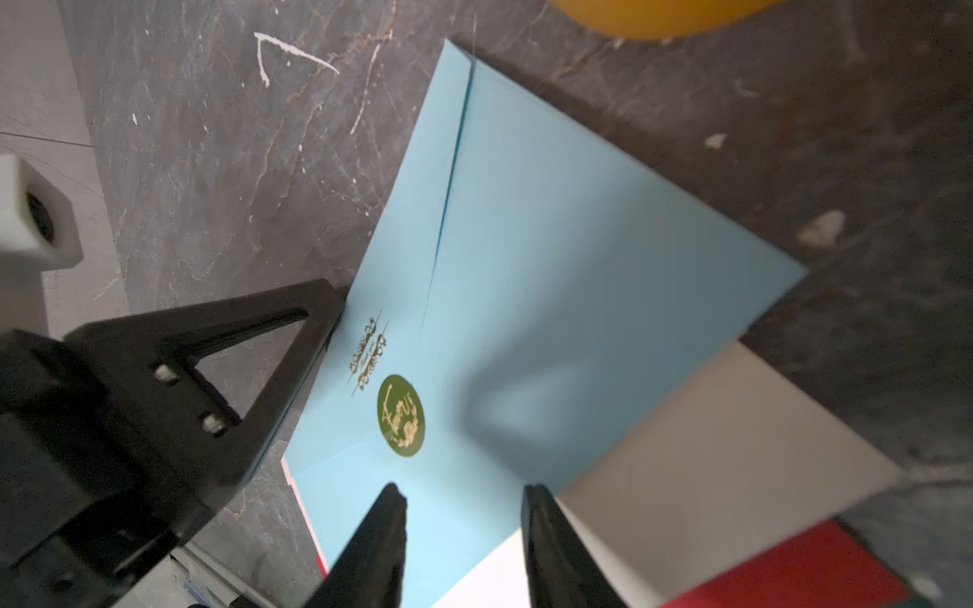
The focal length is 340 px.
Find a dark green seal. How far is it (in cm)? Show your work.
Pixel: (400, 406)
Opposite edges: (392, 375), (408, 456)
Apparent span = sqrt((408 - 392)^2 + (456 - 375)^2) = 83 px
True span: about 3.4 cm
Depth = focal length * true span / apparent span = 340 * 3.4 / 83 = 13.9 cm
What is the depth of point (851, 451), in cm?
7.2
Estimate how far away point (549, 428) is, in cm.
10.7
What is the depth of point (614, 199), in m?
0.089
